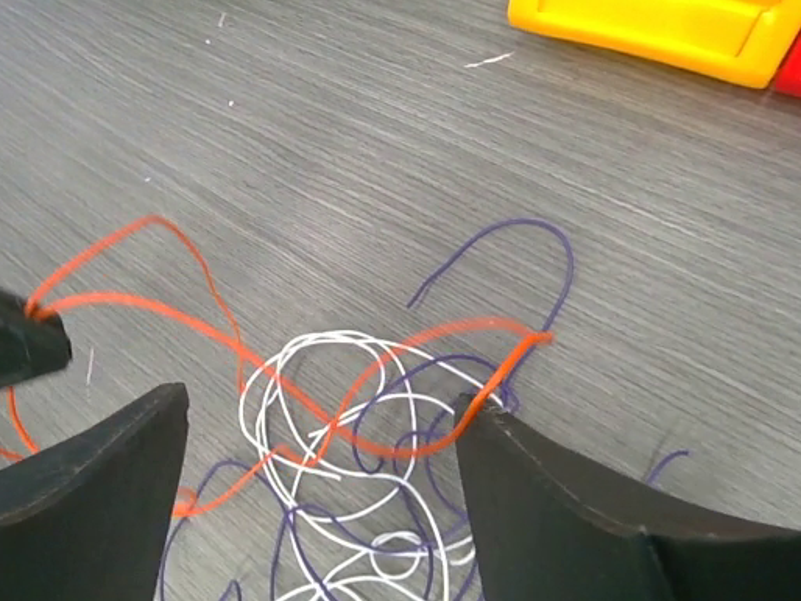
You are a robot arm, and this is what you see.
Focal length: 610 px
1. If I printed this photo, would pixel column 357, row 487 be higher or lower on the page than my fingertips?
lower
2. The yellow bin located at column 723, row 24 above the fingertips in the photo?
yes
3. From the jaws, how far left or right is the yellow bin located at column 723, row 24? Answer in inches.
right: 6.4
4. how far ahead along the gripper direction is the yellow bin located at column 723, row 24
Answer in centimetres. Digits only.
17.6
